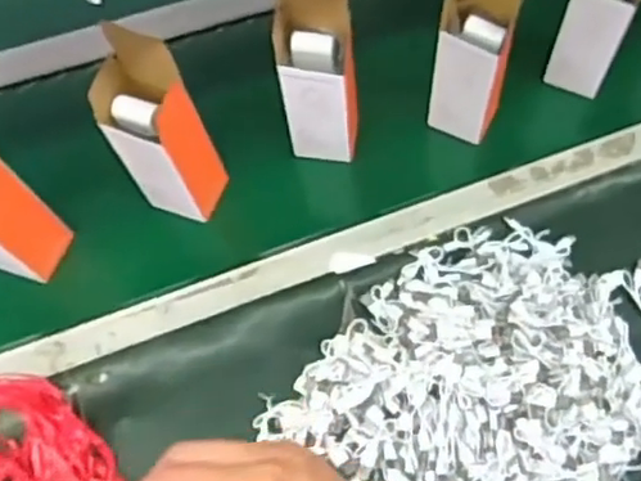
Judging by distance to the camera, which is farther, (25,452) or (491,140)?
(491,140)

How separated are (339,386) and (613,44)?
44.1 centimetres

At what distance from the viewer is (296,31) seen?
71.0cm

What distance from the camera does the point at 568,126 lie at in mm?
963

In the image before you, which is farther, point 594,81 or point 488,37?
point 594,81

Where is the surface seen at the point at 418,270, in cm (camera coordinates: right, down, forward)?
(10.1, 3.1, 78.6)

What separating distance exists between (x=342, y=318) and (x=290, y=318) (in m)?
0.05

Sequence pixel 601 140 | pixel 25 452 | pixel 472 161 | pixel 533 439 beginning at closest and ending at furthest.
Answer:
pixel 533 439, pixel 25 452, pixel 601 140, pixel 472 161

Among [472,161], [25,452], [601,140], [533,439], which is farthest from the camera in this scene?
[472,161]

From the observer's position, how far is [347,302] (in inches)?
31.06

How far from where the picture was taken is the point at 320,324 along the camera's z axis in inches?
30.80

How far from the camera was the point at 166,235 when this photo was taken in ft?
3.28

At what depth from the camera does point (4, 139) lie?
937mm

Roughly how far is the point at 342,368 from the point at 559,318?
0.21 m

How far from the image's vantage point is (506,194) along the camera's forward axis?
81.7 cm

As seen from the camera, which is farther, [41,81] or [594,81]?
[41,81]

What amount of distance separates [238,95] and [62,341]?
0.34 metres

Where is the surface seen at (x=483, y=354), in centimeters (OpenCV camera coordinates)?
(15.3, 10.6, 71.1)

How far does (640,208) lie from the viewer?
78.5cm

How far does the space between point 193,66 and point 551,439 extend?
574 millimetres

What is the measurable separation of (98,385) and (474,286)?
37.5 cm

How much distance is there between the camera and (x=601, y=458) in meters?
0.67

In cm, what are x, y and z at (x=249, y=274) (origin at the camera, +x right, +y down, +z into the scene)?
(-7.0, 3.4, 81.7)
